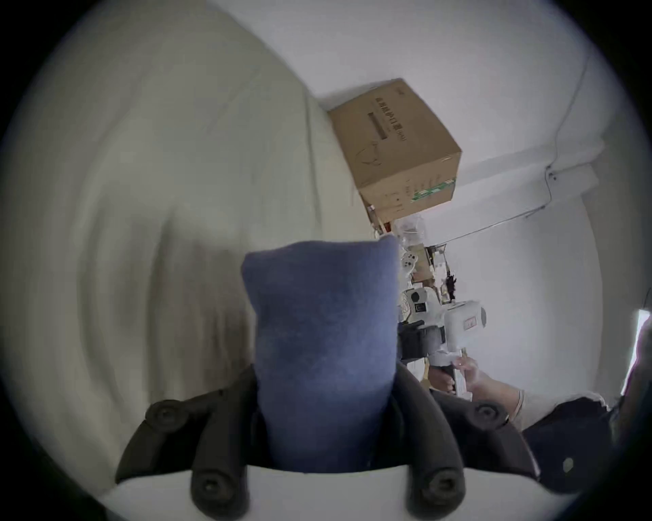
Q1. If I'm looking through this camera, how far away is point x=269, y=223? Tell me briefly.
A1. Maybe 21.3 centimeters.

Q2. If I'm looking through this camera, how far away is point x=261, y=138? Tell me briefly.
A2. Maybe 24.0 centimeters.

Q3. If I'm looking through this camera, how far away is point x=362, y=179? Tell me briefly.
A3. Maybe 78.4 centimeters.

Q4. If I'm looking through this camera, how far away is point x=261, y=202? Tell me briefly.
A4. Maybe 20.9 centimeters.

